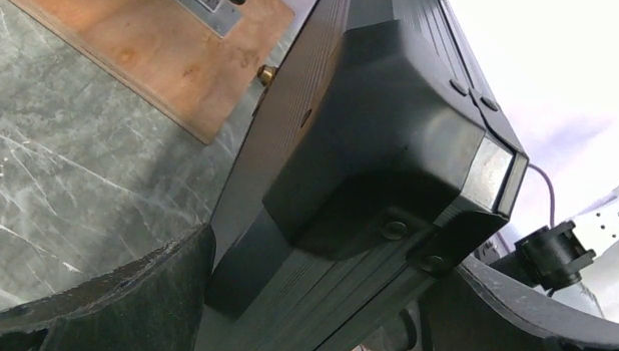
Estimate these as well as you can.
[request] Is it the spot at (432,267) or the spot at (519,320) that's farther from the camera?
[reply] The spot at (432,267)
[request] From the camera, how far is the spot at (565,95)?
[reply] 777mm
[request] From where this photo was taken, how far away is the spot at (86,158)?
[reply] 336mm
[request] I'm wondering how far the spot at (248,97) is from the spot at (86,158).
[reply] 234mm
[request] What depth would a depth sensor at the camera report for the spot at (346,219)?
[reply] 101mm
